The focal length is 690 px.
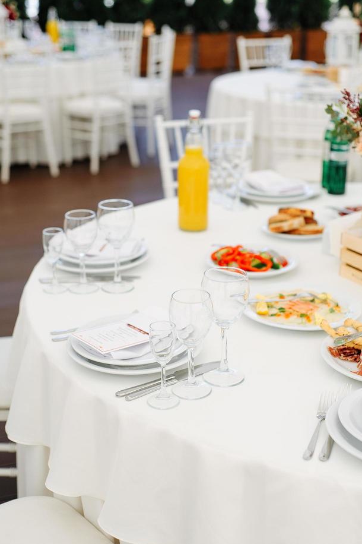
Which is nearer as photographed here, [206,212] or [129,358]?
[129,358]

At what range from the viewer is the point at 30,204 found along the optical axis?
210 inches

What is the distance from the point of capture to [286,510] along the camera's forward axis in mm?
1080

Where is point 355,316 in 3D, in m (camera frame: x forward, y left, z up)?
(1.51, -0.38, -0.10)

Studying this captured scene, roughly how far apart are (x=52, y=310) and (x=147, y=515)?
0.58 m

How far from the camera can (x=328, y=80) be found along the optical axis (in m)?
4.85

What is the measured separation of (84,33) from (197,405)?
7934 millimetres

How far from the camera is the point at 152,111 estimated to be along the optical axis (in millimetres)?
6805

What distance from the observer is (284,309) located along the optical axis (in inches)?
60.8

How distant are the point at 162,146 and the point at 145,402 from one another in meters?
2.00

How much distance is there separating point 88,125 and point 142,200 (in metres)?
1.47

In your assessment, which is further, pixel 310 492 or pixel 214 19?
pixel 214 19

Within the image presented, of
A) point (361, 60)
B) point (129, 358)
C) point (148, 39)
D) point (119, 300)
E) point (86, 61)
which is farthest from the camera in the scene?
point (148, 39)

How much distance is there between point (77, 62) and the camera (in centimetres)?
639

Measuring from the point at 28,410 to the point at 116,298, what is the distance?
350 millimetres

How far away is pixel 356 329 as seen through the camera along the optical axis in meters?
1.43

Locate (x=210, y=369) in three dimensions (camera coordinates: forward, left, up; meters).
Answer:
(1.33, -0.06, -0.19)

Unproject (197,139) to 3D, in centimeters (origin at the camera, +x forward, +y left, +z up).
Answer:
(198, -5, 38)

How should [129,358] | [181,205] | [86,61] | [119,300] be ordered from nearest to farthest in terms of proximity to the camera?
[129,358] → [119,300] → [181,205] → [86,61]

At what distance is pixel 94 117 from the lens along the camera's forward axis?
6176 millimetres

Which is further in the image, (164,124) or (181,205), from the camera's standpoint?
(164,124)

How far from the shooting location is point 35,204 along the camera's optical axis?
5343mm

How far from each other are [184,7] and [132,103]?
5906 mm
